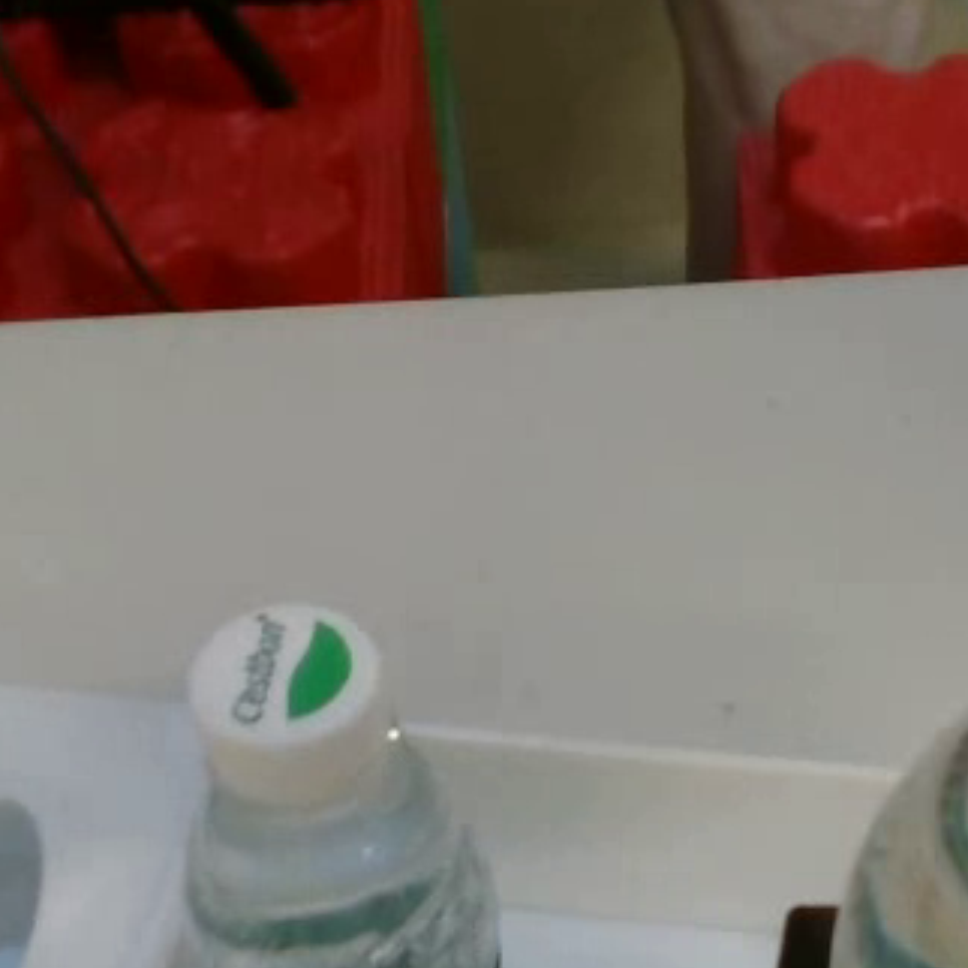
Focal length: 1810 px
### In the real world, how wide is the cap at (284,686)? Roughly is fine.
From the image, the width of the cap at (284,686) is estimated at 3 centimeters.

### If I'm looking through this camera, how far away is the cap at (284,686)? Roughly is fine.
The range from the camera to the cap at (284,686) is 30 centimeters.

